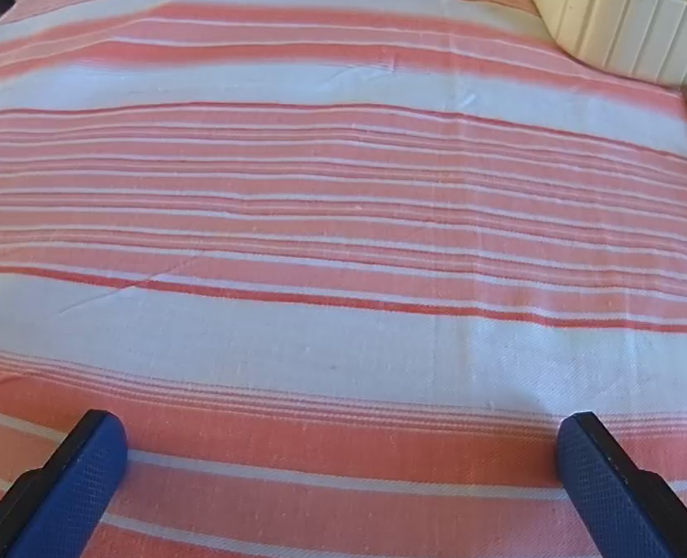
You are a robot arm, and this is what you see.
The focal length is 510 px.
**what is distance of the spot at (425, 58) to the camera
A) 9 cm B) 19 cm**
B)

**How far off is the spot at (373, 114) from the spot at (228, 300)?
A) 9 cm B) 4 cm**
A)

**camera-to-spot at (178, 273) minus camera-to-spot at (7, 529)?
A) 1 cm B) 7 cm C) 3 cm**
B)

